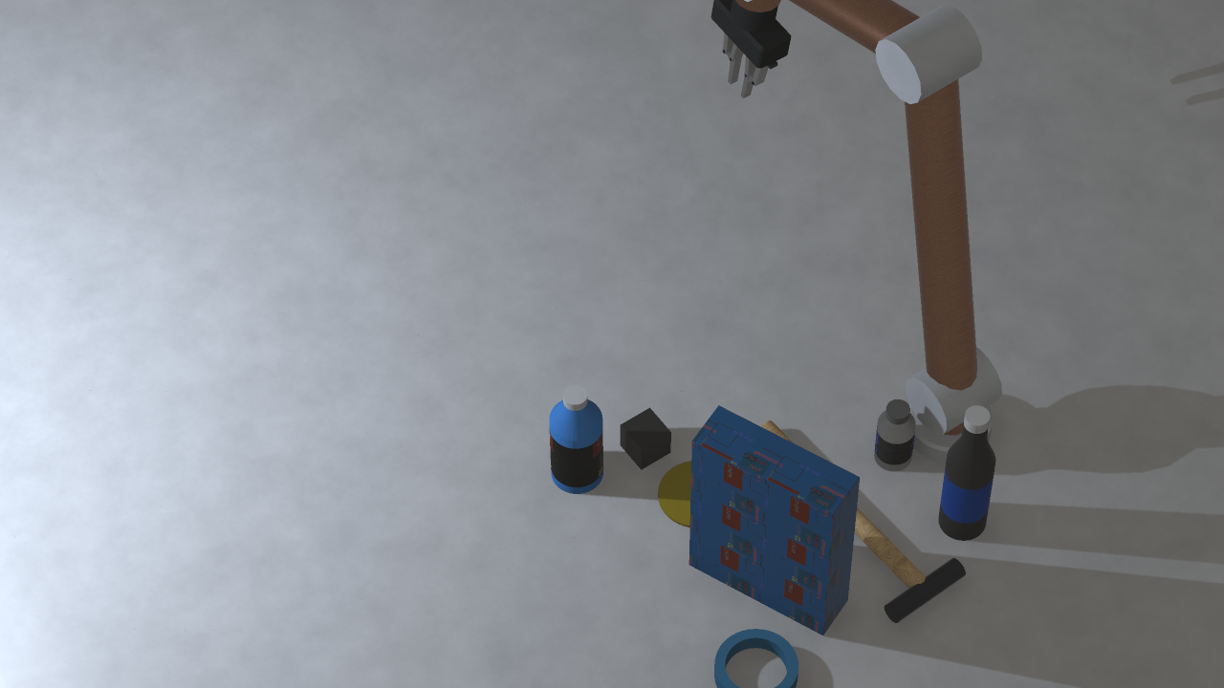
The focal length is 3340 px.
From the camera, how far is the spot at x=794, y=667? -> 4.04 meters
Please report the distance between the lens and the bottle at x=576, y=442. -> 4.12 meters
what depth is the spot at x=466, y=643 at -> 4.09 meters
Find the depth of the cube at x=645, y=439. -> 4.21 meters
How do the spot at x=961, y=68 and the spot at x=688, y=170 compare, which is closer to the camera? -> the spot at x=961, y=68
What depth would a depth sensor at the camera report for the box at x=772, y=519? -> 3.95 meters
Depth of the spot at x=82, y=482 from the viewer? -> 4.23 meters
